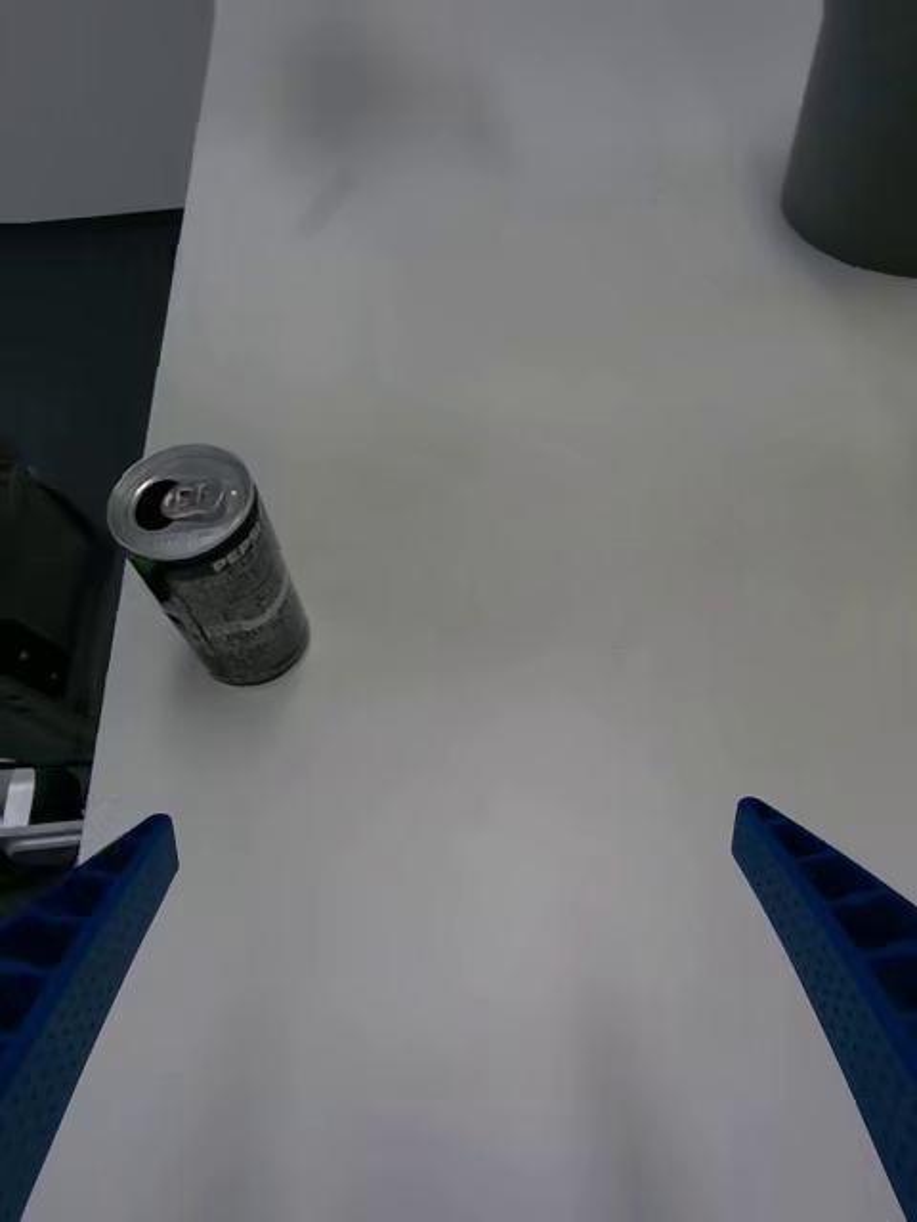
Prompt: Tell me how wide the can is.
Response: 49 mm

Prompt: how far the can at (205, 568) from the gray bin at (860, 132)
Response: 458 mm

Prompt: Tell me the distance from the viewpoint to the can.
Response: 260 mm

